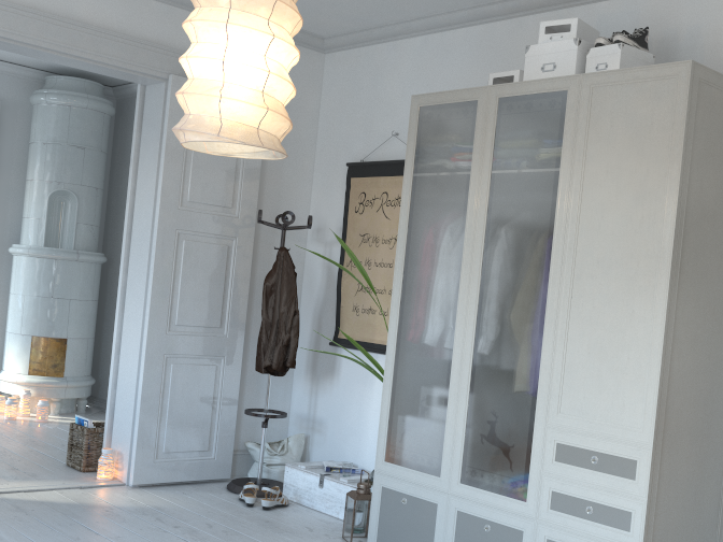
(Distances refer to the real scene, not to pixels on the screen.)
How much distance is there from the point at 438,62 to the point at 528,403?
2417mm

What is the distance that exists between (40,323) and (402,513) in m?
4.34

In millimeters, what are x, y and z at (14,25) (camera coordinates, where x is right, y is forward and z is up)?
(-1748, 4854, 1237)

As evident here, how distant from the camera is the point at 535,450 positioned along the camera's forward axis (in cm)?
380

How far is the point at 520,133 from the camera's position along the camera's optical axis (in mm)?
6598

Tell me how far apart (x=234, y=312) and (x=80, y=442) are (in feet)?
3.98

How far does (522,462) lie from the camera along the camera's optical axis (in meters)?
5.87

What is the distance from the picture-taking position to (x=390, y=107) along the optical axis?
5727mm

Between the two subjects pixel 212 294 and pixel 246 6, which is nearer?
pixel 246 6

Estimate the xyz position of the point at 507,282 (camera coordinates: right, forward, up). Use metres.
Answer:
(0.96, 6.29, -0.08)

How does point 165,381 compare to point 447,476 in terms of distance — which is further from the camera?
point 165,381

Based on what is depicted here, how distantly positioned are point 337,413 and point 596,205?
264 cm

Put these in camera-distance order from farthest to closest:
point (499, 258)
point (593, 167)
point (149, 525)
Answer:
point (499, 258)
point (149, 525)
point (593, 167)

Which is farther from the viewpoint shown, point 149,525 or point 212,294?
point 212,294

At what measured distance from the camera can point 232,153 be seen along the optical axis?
9.35 ft

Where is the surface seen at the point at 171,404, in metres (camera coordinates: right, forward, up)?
(-1.10, 5.49, -0.77)

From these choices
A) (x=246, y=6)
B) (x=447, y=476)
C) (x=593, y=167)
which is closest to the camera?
(x=246, y=6)

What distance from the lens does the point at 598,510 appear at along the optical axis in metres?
3.56

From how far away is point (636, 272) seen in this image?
3536 mm

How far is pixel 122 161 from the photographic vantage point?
27.5 feet

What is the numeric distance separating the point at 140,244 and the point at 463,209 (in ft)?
8.38

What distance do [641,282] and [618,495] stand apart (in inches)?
31.2

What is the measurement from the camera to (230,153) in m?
2.85
